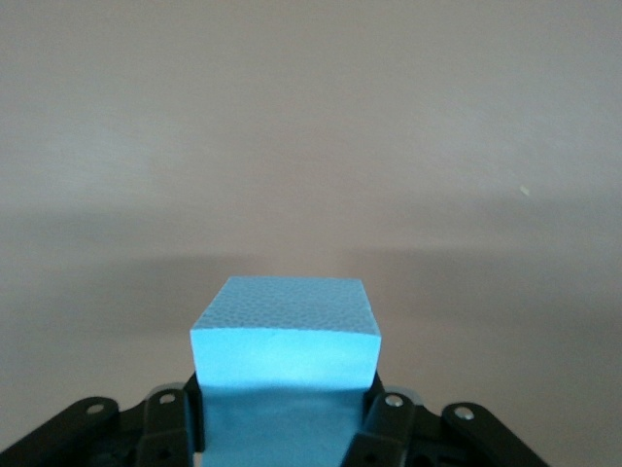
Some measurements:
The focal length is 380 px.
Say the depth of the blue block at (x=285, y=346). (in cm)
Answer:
Roughly 11.4 cm from the viewpoint.
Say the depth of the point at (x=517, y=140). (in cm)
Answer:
Roughly 32.5 cm from the viewpoint.
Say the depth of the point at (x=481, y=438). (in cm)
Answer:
Roughly 9.7 cm from the viewpoint.
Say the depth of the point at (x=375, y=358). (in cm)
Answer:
Roughly 11.9 cm from the viewpoint.
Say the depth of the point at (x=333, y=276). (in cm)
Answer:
Roughly 33.9 cm from the viewpoint.
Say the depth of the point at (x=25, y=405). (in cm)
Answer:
Roughly 35.3 cm from the viewpoint.
